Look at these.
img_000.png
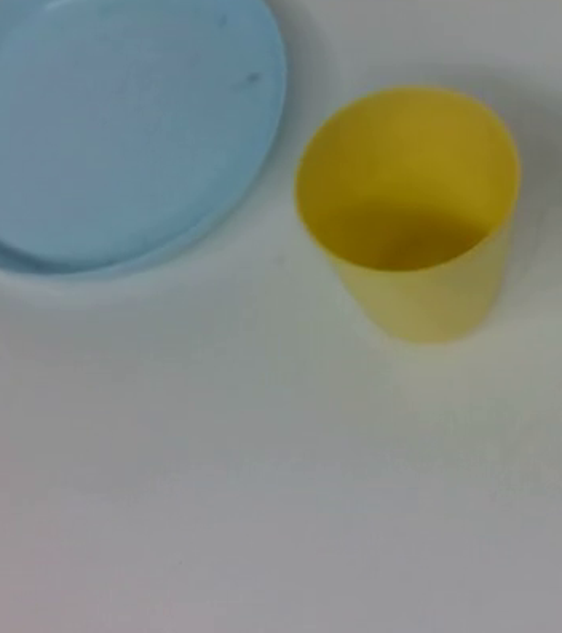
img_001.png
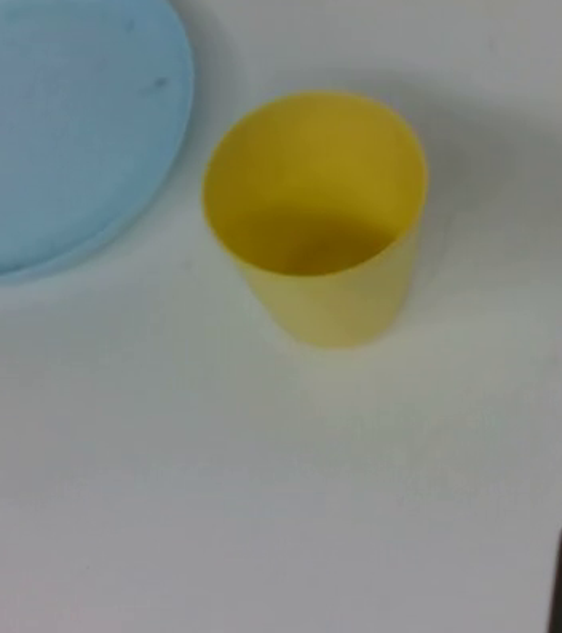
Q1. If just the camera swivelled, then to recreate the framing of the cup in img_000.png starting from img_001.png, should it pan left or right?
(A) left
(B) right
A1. (A)

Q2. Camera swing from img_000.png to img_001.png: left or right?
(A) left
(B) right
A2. (B)

